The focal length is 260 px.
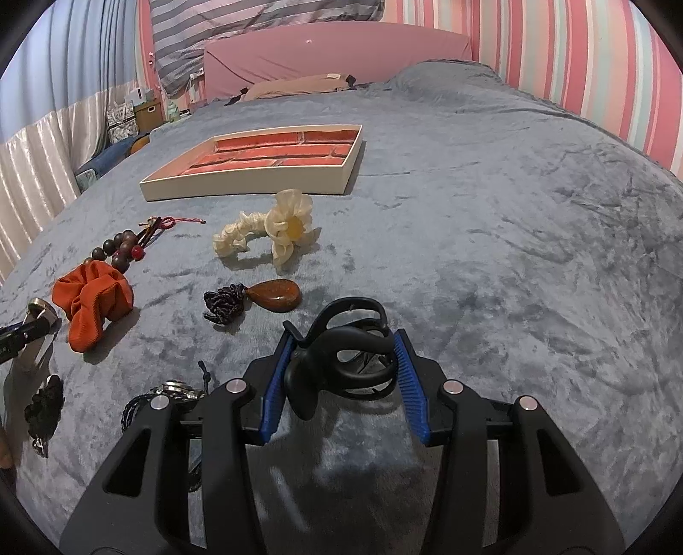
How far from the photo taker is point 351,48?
1.340 meters

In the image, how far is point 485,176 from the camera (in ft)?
1.060

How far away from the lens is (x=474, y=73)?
1106mm

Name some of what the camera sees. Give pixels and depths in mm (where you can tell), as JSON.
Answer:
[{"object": "amber pendant", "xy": [273, 295], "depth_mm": 176}, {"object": "small dark knot ornament", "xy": [45, 404]}, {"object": "cream flower scrunchie", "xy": [273, 231], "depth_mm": 188}, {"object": "pink headboard", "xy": [333, 56], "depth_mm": 1373}]

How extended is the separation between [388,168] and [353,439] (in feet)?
1.112

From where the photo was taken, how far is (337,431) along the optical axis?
119mm

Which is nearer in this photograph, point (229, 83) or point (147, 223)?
point (147, 223)

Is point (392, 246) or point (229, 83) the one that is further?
point (229, 83)

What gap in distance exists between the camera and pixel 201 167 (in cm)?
41.5

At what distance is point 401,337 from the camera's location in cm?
10.9

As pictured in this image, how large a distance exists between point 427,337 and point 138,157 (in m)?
0.956

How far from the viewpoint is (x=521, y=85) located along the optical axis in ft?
3.158

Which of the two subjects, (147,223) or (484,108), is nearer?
(147,223)

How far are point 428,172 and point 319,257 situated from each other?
0.228m

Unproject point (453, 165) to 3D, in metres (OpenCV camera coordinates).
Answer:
(0.171, -0.163, 0.358)

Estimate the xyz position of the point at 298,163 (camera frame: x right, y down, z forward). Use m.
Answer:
(-0.067, -0.165, 0.377)

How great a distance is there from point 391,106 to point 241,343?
3.103ft

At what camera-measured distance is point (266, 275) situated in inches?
7.84
